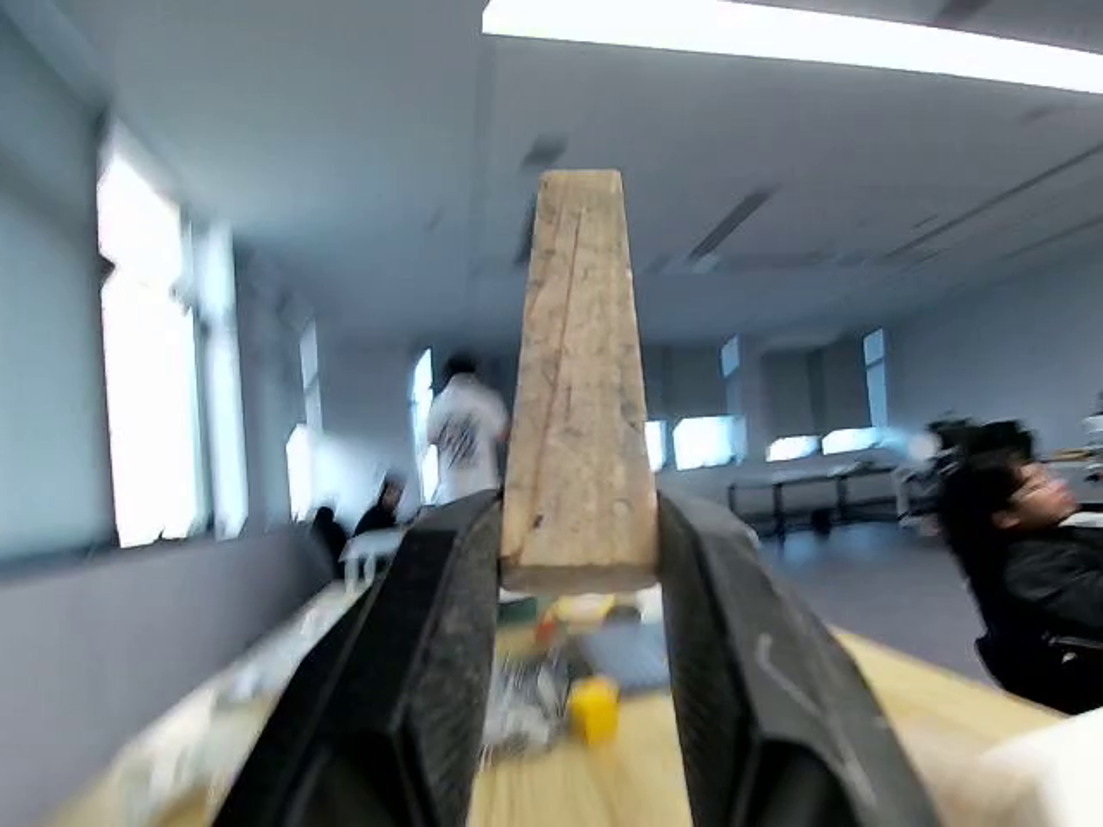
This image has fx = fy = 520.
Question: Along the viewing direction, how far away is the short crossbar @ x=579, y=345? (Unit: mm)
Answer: 120

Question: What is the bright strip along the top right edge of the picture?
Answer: A ceiling light

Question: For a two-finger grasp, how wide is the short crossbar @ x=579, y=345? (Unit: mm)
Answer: 28

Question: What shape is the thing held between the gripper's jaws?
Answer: It is a long, straight rectangular bar with flat faces.

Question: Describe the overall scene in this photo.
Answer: A gripper with two dark jaws holds up a piece of wood above a cluttered wooden tabletop in a large room. Behind it, the blurry background shows several people, tall bright windows on the left and more windows and tables toward the back.

